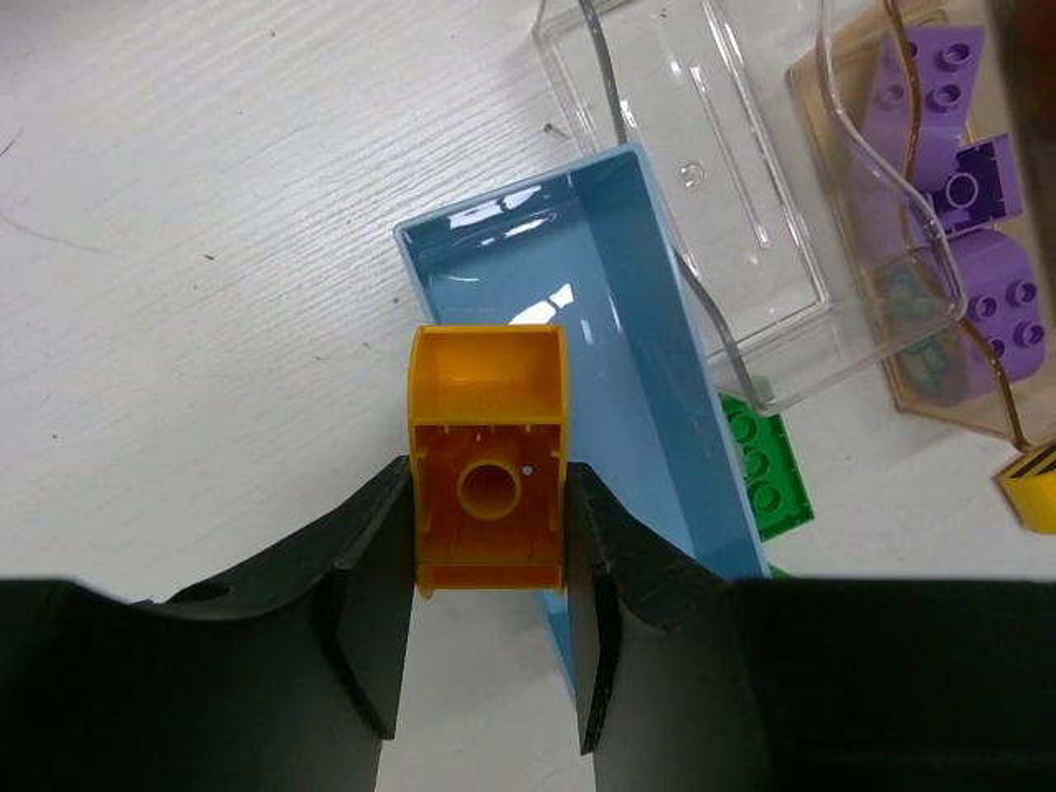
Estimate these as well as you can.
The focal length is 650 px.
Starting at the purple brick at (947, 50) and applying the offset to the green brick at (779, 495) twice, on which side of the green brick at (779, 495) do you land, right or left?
Left.

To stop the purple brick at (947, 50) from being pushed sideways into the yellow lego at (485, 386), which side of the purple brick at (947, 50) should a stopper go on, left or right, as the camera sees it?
Left.

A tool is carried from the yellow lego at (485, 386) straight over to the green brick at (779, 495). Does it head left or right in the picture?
Right.

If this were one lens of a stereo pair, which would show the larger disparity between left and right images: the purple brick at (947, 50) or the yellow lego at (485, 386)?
The yellow lego.

